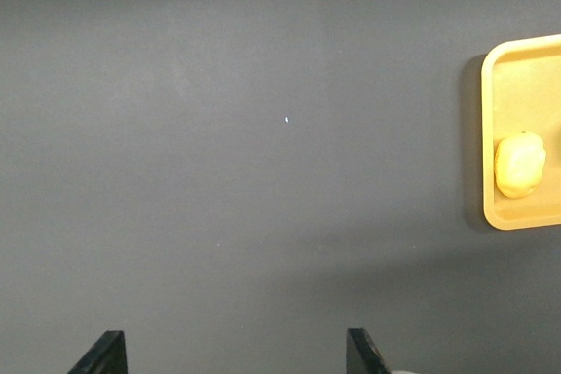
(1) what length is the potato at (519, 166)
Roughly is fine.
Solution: 9 centimeters
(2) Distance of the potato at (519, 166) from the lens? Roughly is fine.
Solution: 52 centimeters
